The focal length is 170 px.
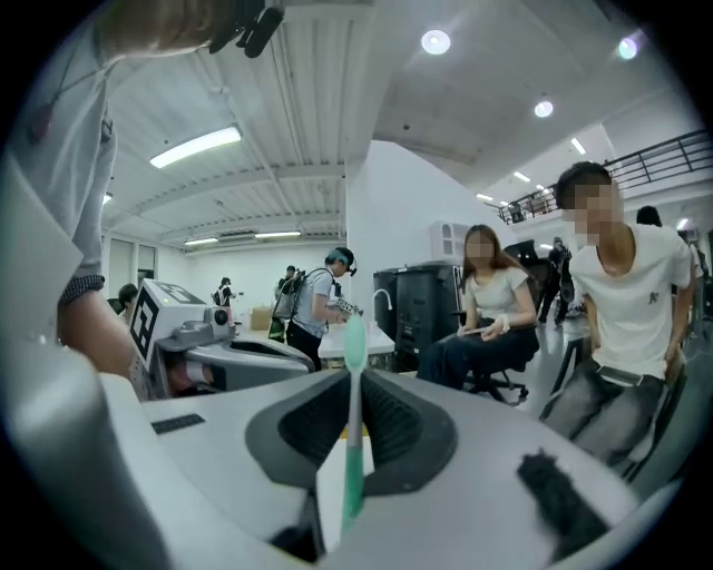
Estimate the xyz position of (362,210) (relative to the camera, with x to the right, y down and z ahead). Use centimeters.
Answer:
(6.2, -81.9, 174.5)

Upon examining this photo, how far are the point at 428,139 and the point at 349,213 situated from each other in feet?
15.743

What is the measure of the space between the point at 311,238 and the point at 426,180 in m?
3.335

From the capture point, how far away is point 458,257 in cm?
262.4

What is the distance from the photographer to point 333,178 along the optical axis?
2.188m

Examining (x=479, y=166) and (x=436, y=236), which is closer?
(x=436, y=236)

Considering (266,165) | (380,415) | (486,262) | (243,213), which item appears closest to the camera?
(380,415)

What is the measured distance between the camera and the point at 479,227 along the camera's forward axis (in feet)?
2.527

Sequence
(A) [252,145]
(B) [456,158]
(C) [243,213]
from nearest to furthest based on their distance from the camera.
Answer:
1. (A) [252,145]
2. (C) [243,213]
3. (B) [456,158]

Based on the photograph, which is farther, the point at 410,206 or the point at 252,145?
the point at 410,206

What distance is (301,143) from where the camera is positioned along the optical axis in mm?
1636

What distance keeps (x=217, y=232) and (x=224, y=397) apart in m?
5.220

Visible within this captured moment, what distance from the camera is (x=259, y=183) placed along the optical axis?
6.672 ft

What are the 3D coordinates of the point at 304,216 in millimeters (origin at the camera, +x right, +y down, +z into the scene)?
(-1241, -1641, 3717)

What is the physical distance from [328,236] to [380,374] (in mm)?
4968

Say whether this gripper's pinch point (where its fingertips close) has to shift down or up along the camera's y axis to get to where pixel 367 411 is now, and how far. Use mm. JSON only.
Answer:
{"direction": "down", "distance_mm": 27}

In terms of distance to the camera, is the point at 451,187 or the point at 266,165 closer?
the point at 266,165

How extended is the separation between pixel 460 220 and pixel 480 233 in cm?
264.3

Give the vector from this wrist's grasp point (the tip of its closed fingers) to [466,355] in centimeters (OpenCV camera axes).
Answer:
(54.4, 29.2, 59.8)

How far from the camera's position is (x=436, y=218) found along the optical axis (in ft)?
9.032

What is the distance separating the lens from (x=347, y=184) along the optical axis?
1.724 metres

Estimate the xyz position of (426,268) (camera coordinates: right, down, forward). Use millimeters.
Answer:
(599, -145, 1388)

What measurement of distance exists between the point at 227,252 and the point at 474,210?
649.3 cm

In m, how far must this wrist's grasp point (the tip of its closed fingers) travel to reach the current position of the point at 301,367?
0.042

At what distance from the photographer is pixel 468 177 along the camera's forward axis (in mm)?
4805

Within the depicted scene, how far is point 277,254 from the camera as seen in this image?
178.83 inches

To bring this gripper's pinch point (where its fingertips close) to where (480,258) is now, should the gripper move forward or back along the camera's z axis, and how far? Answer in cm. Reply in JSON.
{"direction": "forward", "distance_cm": 69.5}
